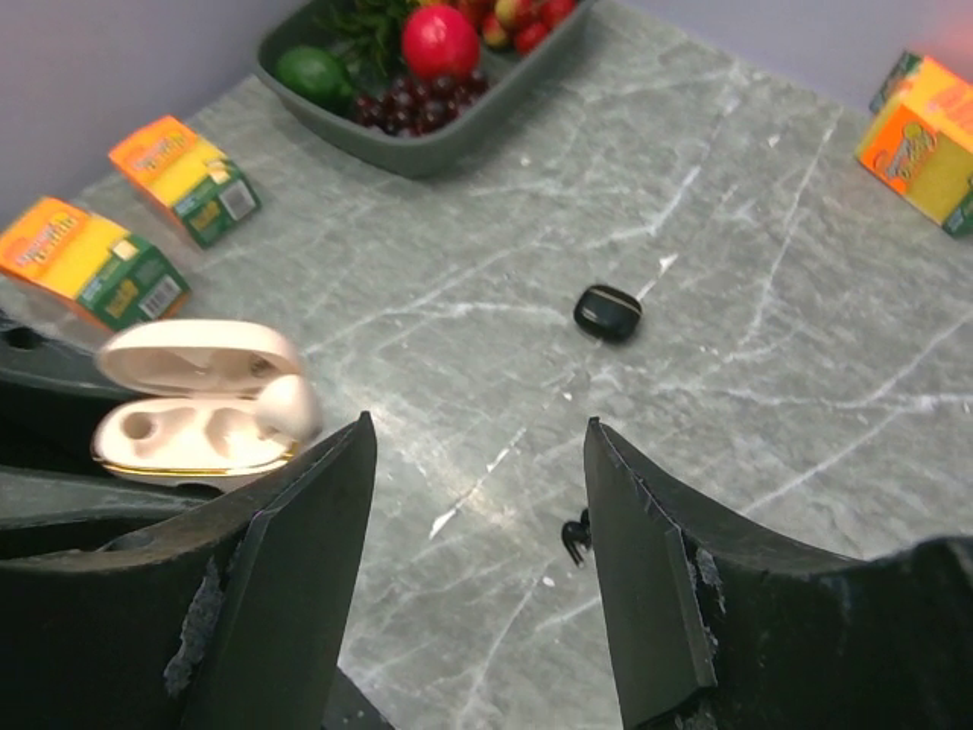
[request] Where in the image do you see the small black earbud, and how far from the camera (in cm)?
[reply] <576, 536>, 42.7 centimeters
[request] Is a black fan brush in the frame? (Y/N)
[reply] N.
